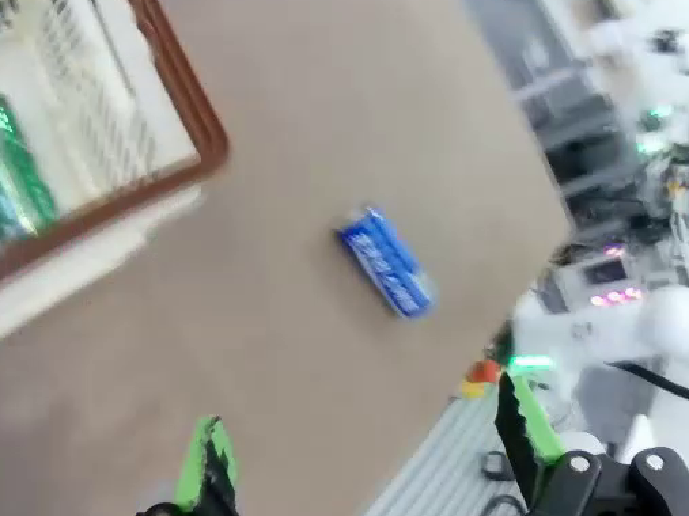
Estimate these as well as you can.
distance the green drink can seen at (x=3, y=160) to the spot at pixel (x=593, y=154)	259 cm
farther one between the green drink can seen at (x=3, y=160) and the spot at pixel (x=404, y=314)	the spot at pixel (x=404, y=314)
measured depth of the blue can seen at (x=386, y=262)	55 cm
